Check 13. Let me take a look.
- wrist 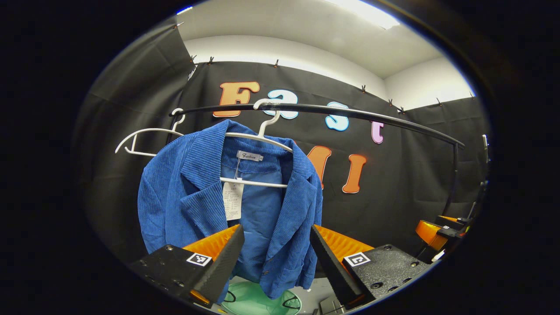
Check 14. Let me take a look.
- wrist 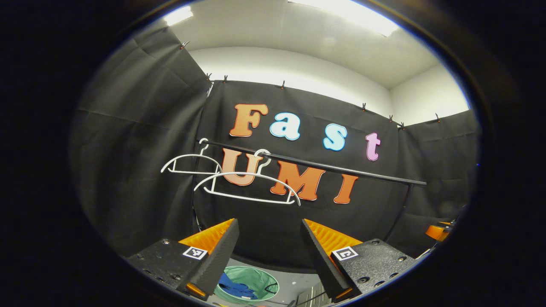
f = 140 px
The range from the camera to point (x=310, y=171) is 878 mm.
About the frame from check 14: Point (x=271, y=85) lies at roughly 1036 mm from the camera.
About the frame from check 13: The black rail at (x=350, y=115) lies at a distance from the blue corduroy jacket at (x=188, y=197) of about 313 mm.
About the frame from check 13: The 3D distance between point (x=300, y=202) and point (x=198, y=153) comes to 233 mm.
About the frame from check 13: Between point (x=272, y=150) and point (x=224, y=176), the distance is 125 mm.
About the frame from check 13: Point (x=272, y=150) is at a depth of 313 mm.
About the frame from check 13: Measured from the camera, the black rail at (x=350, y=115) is 211 mm away.
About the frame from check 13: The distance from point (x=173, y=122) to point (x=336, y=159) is 836 mm.
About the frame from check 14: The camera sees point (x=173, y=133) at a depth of 856 mm.
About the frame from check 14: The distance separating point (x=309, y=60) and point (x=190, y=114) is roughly 1283 mm.
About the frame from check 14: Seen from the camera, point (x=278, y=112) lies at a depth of 996 mm.
